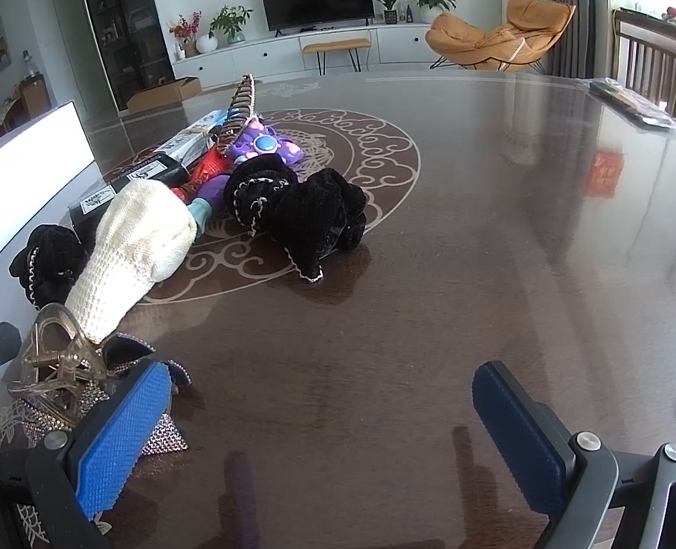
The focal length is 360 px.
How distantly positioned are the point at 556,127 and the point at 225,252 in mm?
352

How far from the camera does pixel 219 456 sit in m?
0.122

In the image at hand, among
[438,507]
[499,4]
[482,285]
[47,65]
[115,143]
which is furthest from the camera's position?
[47,65]

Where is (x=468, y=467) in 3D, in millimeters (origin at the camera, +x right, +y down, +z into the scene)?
(47, 68, 108)

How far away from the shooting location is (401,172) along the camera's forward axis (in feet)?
0.865

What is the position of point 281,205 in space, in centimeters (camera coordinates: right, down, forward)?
(-2.9, -3.6, 18.5)

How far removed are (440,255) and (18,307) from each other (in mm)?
312

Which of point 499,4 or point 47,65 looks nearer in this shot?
point 499,4

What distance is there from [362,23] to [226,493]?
3.109 meters

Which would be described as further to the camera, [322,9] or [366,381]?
[322,9]

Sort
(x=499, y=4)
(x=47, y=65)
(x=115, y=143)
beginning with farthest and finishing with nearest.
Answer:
(x=47, y=65) > (x=499, y=4) > (x=115, y=143)

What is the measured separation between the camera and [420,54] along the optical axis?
2.359 metres

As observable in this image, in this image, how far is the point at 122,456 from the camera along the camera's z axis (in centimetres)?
7.0

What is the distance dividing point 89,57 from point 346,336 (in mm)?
5035

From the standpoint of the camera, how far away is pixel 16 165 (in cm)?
28.8

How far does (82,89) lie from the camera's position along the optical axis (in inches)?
131.02

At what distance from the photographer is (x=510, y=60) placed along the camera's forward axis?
1457 mm

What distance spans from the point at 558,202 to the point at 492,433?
0.189 m

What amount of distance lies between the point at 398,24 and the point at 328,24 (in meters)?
0.588

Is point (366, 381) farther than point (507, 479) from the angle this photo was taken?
Yes

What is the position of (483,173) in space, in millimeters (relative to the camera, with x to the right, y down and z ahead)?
(112, -75, 251)

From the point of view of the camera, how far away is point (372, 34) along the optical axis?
2.306 meters

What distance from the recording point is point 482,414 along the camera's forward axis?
10.1cm
